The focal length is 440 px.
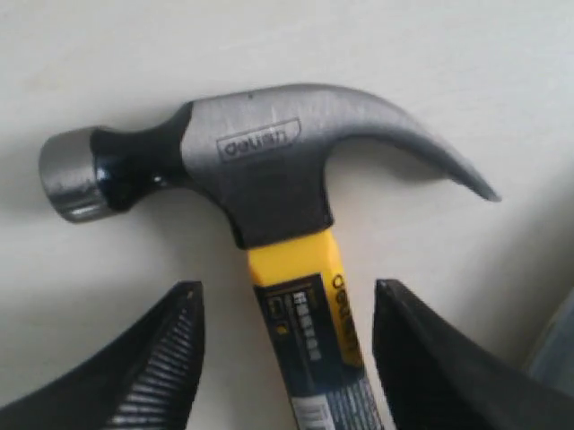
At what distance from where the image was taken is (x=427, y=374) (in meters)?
0.082

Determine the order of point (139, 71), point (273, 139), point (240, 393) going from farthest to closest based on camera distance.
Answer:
point (240, 393), point (139, 71), point (273, 139)

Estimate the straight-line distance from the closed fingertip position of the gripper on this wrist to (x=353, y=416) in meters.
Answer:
0.034

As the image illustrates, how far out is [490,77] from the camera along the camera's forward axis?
0.440 ft

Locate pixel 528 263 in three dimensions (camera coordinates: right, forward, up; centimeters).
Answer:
(8.0, 14.7, -2.3)

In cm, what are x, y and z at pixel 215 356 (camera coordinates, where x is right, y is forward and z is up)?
(-2.3, 14.4, -5.2)

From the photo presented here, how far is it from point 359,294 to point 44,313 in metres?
0.098

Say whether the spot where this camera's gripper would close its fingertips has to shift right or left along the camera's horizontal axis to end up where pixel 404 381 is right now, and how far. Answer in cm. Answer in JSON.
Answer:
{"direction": "right", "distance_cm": 2.4}

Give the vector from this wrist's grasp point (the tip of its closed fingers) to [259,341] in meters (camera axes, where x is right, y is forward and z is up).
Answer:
(-0.010, 0.025, -0.016)

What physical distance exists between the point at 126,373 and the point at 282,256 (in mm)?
47

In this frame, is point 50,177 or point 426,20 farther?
point 426,20

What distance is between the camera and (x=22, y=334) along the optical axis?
13.8cm

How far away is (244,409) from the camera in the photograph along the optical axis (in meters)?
0.149

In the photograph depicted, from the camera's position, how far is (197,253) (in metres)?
0.137

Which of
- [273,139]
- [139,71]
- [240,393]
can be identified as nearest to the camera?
[273,139]

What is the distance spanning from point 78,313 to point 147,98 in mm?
70

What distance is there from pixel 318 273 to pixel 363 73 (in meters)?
0.061

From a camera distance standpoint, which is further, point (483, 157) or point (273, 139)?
point (483, 157)

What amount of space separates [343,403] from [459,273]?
5.7cm

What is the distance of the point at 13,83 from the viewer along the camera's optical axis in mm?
124

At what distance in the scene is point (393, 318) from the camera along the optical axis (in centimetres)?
10.2

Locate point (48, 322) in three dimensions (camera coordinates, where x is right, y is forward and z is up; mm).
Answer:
(-73, 137, -39)

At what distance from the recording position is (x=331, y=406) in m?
0.121

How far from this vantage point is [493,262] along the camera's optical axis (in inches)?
5.74

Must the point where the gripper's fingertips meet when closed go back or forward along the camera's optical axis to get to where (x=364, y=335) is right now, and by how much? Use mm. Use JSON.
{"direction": "forward", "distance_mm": 28}

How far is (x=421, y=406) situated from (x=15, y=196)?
0.120 meters
